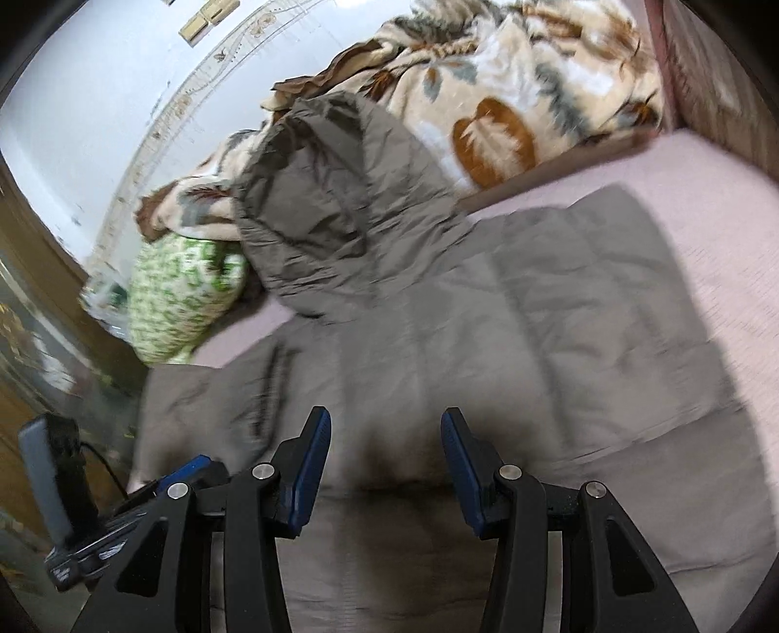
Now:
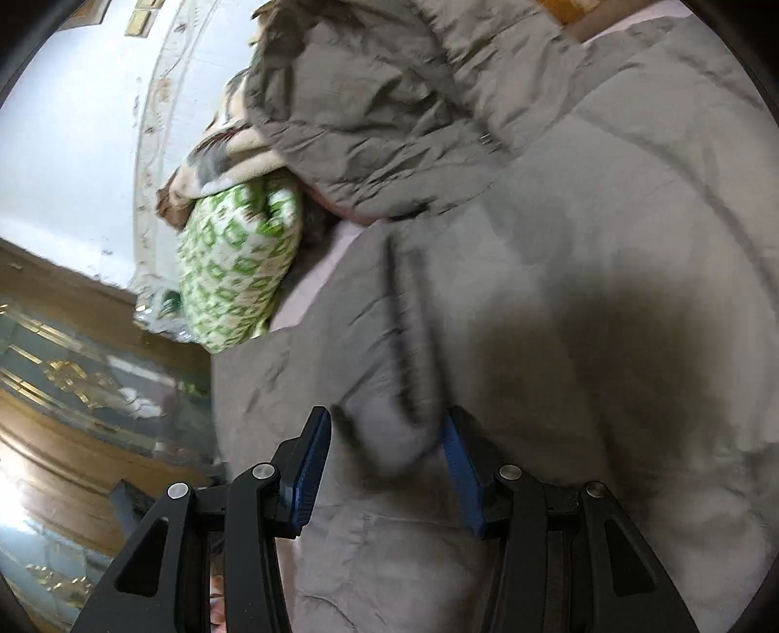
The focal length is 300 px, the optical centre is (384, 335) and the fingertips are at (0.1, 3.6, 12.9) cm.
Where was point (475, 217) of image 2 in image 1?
[333, 340]
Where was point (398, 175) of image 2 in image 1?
[312, 286]
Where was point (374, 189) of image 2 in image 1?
[296, 290]
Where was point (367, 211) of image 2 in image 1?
[287, 301]
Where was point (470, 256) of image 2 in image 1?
[319, 362]
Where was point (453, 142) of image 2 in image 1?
[355, 272]
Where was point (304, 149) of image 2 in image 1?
[260, 246]
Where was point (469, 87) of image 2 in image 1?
[374, 243]
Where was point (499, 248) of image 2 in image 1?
[332, 363]
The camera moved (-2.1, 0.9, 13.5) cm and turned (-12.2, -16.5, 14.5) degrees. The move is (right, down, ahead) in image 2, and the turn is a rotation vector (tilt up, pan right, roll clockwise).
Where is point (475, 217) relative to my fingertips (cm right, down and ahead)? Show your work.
In image 1: (333, 340)
Lens distortion: too large to triangulate
Depth by eye ≈ 14.2 cm
Right of the camera ≈ 4.7 cm
Down from the camera ≈ -6.1 cm
From the fingertips = (right, down, depth) - fingertips = (4.7, -6.1, 14.2) - (0.1, 3.6, 12.9) = (4.6, -9.7, 1.3) cm
Would closing now pinch that exact spot? no
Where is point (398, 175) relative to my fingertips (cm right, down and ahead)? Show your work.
In image 1: (312, 286)
Lens distortion: too large to triangulate
Depth by eye ≈ 23.5 cm
Right of the camera ≈ 1.2 cm
Down from the camera ≈ -14.0 cm
From the fingertips = (right, down, depth) - fingertips = (1.2, -14.0, 23.5) - (0.1, 3.6, 12.9) = (1.1, -17.6, 10.6) cm
Would closing now pinch that exact spot? no
